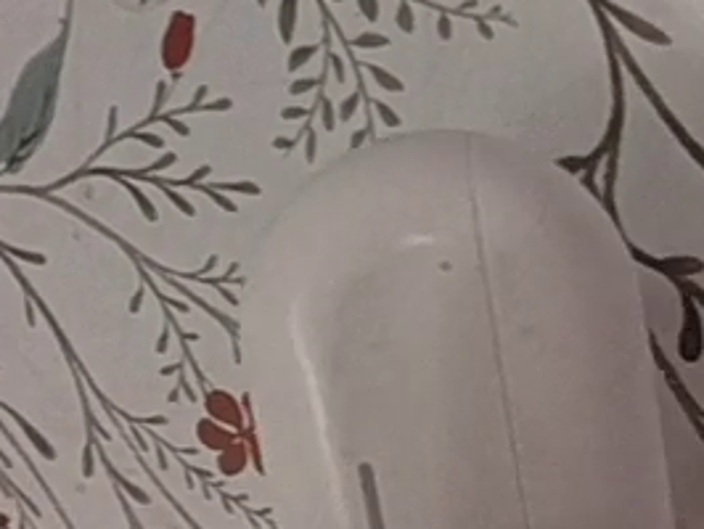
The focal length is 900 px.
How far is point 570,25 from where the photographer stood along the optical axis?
119 mm

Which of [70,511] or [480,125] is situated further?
[70,511]

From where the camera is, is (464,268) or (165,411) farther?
(165,411)

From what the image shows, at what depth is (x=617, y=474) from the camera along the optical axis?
0.08 meters

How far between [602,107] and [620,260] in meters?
0.04

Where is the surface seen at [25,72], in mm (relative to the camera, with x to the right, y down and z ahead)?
(-59, -32, 152)

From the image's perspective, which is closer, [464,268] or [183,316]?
[464,268]

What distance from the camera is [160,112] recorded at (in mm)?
142

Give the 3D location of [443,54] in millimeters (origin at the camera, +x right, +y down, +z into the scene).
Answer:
(13, -30, 125)

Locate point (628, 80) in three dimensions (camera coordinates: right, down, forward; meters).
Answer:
(0.037, -0.025, 0.116)

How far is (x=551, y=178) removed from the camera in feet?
0.27

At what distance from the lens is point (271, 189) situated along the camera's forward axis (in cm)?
13.5

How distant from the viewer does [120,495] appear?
0.15 meters

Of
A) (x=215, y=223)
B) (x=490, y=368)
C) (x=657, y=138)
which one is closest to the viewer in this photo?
(x=490, y=368)

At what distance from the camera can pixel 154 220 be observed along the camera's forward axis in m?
0.14

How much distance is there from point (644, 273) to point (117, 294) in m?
0.08

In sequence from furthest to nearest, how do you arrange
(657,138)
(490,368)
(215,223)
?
1. (215,223)
2. (657,138)
3. (490,368)

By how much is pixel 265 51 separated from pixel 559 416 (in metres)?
0.08

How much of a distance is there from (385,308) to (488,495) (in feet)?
0.06

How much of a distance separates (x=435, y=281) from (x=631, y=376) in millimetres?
21

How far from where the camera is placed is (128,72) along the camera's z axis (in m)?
0.14

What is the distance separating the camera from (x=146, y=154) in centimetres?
14.3
